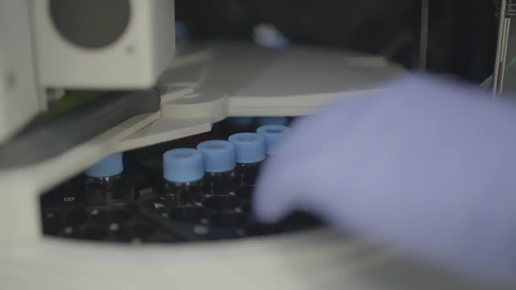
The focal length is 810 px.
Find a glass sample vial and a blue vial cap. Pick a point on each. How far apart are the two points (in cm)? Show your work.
Glass sample vial: pixel (182, 177), depth ≈ 23.4 cm
Blue vial cap: pixel (182, 165), depth ≈ 23.2 cm
Difference in the image plane ≈ 0.3 cm
Depth difference = 23.4 − 23.2 = 0.2 cm
Distance = √(difference in the image plane² + depth difference²) = √(0.3² + 0.2²) = 0.4 cm
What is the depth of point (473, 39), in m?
0.33
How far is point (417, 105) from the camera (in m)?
0.20
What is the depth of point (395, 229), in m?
0.19
